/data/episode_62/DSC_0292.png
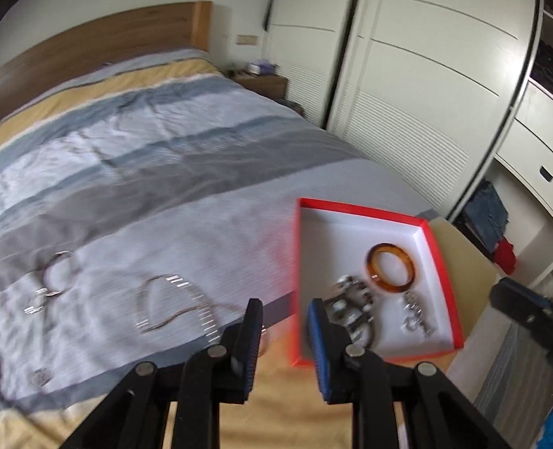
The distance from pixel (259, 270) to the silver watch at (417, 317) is 20.9 centimetres.
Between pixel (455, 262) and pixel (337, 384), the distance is 38.6 centimetres.
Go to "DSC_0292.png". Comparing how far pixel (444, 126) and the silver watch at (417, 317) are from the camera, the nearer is the silver watch at (417, 317).
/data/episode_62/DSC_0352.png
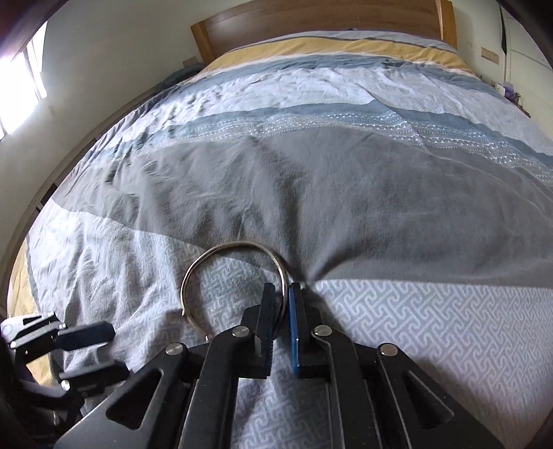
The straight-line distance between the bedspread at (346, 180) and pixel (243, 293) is 10.2 centimetres.
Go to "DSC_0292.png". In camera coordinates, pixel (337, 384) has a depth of 6.2 centimetres.
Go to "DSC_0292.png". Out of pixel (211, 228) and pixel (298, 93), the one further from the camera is pixel (298, 93).
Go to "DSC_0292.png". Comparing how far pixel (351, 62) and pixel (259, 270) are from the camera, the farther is pixel (351, 62).
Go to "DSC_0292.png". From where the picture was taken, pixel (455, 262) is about 32.3 centimetres away.
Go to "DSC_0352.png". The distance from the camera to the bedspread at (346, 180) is 14.3 centimetres.
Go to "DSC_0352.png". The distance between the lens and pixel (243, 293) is 11.3 centimetres.
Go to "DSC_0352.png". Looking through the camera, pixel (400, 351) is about 6.2 centimetres away.
